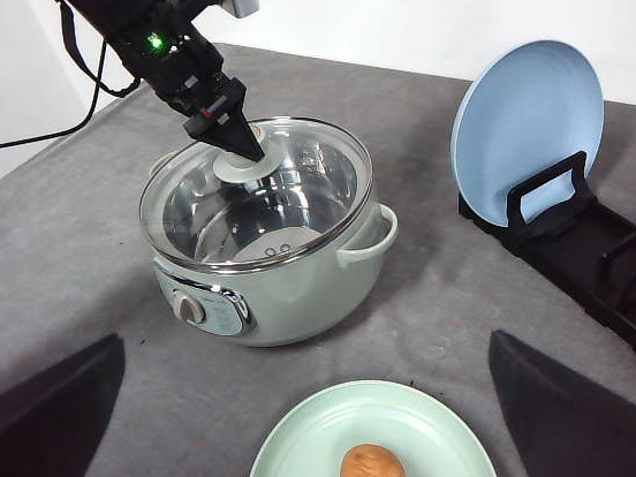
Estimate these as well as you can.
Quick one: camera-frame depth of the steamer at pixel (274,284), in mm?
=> 461 mm
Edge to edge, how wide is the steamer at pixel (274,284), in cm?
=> 22.8 cm
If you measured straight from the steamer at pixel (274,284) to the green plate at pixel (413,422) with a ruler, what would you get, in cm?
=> 17.2 cm
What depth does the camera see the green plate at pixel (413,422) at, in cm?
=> 46.0 cm
